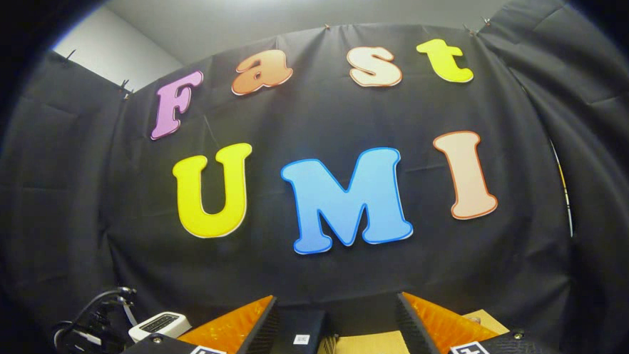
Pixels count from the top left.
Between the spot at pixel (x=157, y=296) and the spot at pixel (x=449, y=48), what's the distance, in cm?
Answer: 163.3
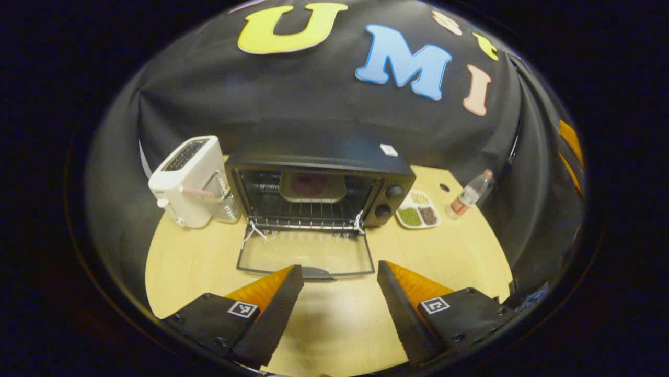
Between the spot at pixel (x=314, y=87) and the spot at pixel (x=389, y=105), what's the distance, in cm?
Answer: 25.1
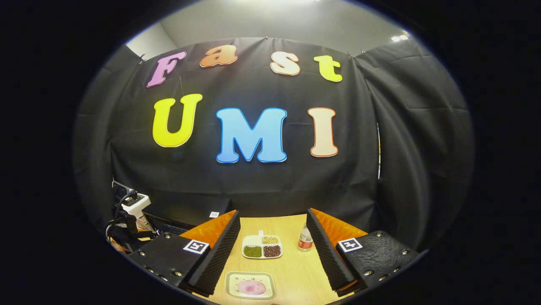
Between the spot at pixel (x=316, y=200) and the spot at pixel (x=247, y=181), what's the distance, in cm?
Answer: 41.0
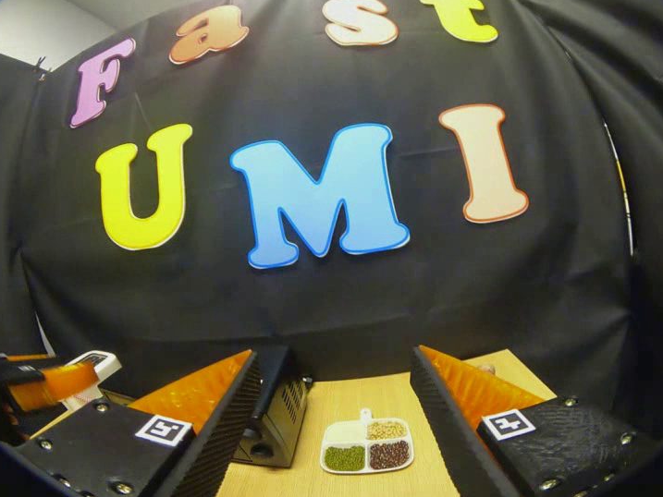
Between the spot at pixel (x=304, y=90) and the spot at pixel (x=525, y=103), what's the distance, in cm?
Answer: 56.4
